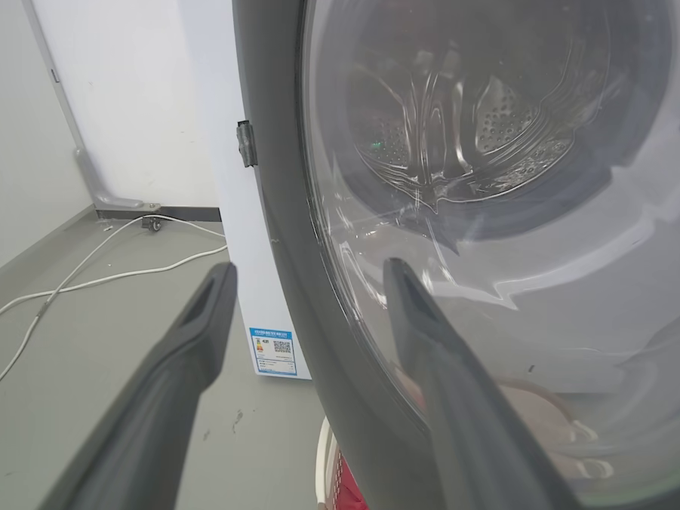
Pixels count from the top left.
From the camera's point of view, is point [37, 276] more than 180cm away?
No.

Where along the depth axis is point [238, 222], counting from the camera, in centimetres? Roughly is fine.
Around 47cm.

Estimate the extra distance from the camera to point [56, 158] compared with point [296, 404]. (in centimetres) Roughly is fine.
Around 35cm.

